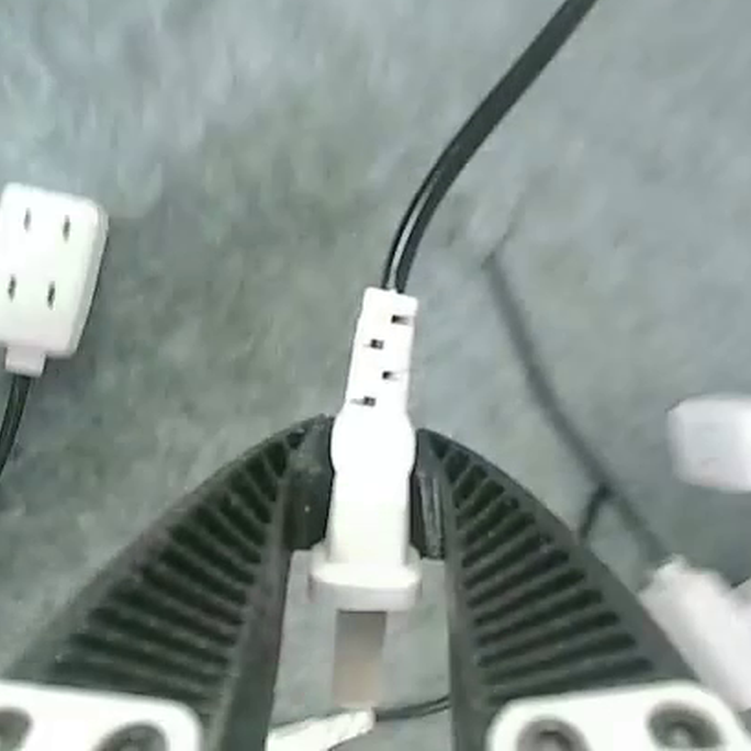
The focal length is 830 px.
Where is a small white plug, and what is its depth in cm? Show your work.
Position in the image: (46, 250)
Edge pixels: (20, 374), (59, 192)
Apparent span = √((59 − 20)² + (374 − 192)²) = 186 px
Actual span ≈ 6.0 cm
Depth = focal length × actual span ÷ apparent span = 830 × 6.0 ÷ 186 = 26.8 cm
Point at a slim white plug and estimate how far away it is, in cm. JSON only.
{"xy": [364, 568], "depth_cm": 11.2}
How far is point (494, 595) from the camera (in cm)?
9.3
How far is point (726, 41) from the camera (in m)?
0.346
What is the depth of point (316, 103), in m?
0.307
